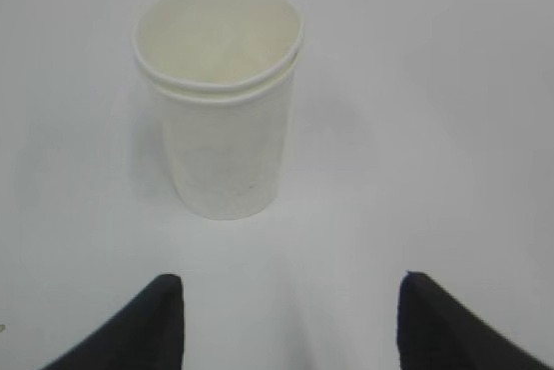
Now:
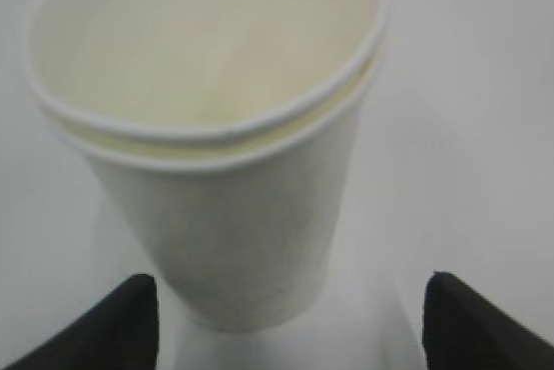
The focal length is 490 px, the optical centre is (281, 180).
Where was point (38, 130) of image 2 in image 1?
[79, 109]
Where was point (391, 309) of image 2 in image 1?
[315, 207]
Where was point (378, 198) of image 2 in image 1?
[309, 149]
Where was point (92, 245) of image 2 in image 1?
[130, 178]
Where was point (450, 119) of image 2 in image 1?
[356, 103]
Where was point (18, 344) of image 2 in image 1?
[94, 230]
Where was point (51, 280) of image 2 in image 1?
[107, 197]
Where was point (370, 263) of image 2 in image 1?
[304, 184]
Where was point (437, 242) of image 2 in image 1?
[343, 173]
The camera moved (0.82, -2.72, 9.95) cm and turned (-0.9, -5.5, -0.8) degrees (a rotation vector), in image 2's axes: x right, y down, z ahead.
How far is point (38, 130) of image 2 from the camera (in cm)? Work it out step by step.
Same point in image 1: (79, 109)
Lens distortion: small
Corrected for the turn = (79, 109) rotated by (0.9, 5.5, 0.8) degrees = (133, 101)
Shift in x = 133 - 38 = 95 px
Pixels from centre = 133 - 281 = -148 px
Depth = (focal length * move right - pixels from centre * move ahead) / shift = (490 * 0.82 - (-148) * 9.95) / 95 = (401.8 - (-1472.6)) / 95 = 1874.4 / 95 = 19.7 cm
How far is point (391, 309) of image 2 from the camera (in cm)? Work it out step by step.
Same point in image 1: (315, 207)
Lens distortion: small
Corrected for the turn = (315, 207) rotated by (0.9, 5.5, 0.8) degrees = (362, 200)
Shift in y = 200 - 309 = -109 px
Pixels from centre = 200 - 180 = 20 px
Depth = (focal length * move down - pixels from centre * move ahead) / shift = (490 * (-2.72) - 20 * 9.95) / (-109) = (-1332.8 - 199) / (-109) = -1531.8 / (-109) = 14.1 cm
